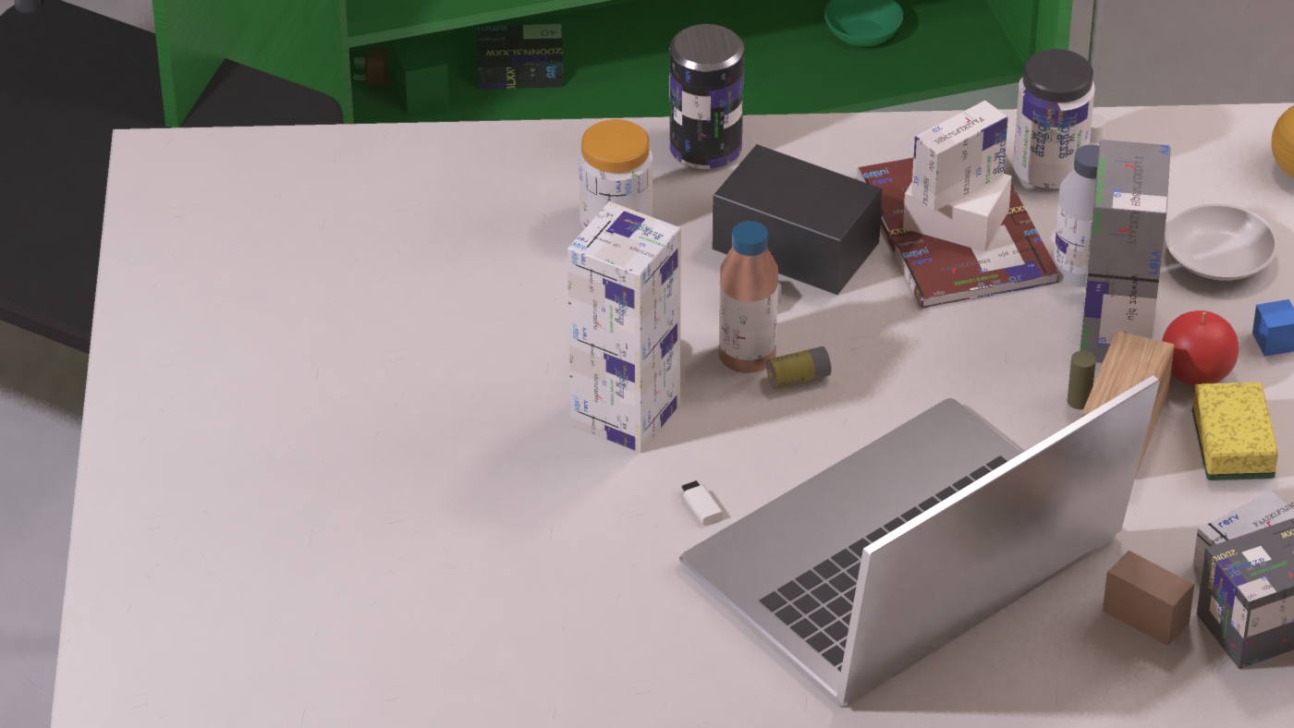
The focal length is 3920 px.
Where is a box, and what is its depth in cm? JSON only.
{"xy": [959, 155], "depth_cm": 340.1}
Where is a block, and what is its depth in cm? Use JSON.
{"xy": [1275, 327], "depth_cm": 334.4}
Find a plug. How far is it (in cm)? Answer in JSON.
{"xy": [701, 503], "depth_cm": 322.2}
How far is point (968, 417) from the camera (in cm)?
329.3
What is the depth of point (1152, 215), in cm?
324.1
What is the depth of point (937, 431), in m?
3.280
